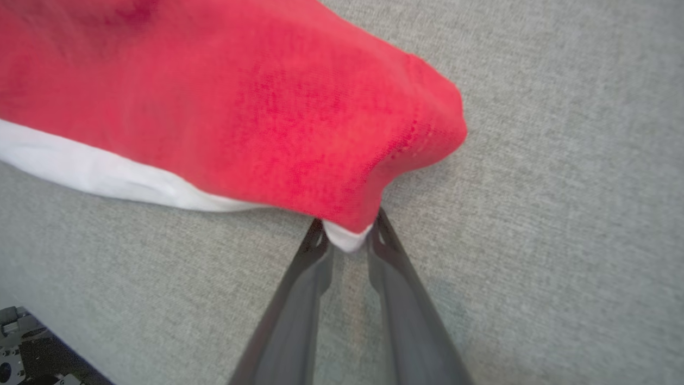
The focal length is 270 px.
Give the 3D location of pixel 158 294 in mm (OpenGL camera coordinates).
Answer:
(-76, -42, -109)

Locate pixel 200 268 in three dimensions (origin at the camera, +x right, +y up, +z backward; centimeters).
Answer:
(-5.6, -3.0, -10.6)

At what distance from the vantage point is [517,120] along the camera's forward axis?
0.10 metres

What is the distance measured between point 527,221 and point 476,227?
0.055ft

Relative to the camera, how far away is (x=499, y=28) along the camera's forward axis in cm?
10.4

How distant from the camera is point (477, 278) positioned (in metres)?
0.09

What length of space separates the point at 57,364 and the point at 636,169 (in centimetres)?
55.2

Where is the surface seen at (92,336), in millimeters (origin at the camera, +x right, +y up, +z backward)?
(-115, -67, -118)

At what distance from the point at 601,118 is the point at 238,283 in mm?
145

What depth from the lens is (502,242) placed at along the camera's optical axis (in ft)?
0.29

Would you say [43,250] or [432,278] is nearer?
[432,278]

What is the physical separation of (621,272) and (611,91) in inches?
2.50

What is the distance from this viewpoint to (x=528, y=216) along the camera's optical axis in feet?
0.29

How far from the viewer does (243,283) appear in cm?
10.2

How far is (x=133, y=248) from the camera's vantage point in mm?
113

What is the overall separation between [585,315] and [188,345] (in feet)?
0.46

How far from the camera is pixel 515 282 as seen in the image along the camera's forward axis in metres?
0.09

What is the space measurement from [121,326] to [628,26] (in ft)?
0.80

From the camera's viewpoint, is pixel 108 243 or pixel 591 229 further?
pixel 108 243

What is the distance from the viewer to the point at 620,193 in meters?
0.09

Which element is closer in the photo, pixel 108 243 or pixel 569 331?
pixel 569 331
